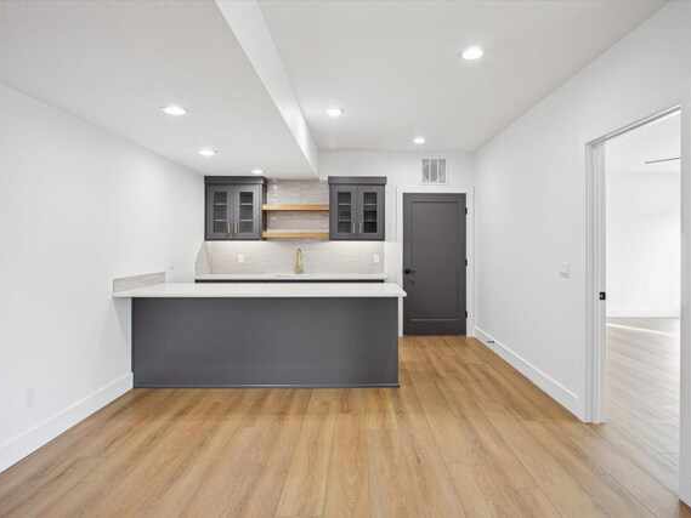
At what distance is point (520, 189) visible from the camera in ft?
13.6

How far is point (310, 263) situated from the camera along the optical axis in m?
5.89

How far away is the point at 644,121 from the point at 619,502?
2145 mm

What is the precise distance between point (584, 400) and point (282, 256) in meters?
4.16

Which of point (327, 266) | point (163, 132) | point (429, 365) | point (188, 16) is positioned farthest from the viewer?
point (327, 266)

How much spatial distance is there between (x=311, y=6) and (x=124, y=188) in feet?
7.90

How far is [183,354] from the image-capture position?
374cm

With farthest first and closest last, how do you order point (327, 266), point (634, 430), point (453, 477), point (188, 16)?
point (327, 266) > point (634, 430) > point (453, 477) > point (188, 16)

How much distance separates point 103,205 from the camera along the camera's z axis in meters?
3.35

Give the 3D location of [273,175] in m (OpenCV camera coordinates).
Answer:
(-0.97, -1.14, 5.50)

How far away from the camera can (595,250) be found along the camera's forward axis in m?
2.89

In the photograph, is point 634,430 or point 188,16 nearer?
point 188,16

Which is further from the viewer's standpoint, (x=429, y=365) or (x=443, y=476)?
(x=429, y=365)

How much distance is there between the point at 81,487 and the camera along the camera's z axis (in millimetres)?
2217

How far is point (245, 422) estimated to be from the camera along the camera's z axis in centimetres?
297

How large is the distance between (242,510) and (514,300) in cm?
338

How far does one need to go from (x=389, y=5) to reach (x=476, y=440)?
8.94 ft

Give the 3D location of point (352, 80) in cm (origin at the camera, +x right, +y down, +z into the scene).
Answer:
(6, -144, 325)

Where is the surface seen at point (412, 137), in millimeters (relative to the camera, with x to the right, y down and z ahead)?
(836, -1514, 4983)

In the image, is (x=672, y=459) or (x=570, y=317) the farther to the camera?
(x=570, y=317)

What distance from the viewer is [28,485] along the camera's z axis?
88.1 inches

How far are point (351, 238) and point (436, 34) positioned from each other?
10.8ft

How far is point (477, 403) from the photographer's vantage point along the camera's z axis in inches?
130
